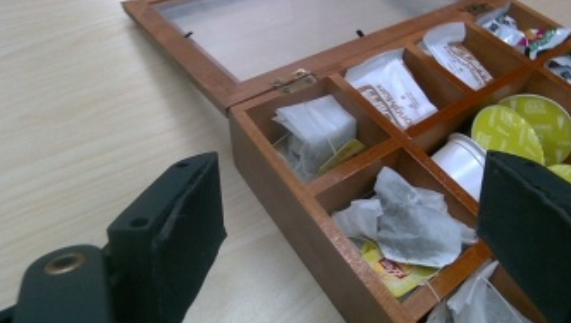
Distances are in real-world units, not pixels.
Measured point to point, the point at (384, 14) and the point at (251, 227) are 0.254 metres apart.
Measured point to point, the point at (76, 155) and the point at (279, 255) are 0.141 metres apart.
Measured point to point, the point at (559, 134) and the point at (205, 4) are 0.298 metres apart.
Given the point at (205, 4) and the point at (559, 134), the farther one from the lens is the point at (205, 4).
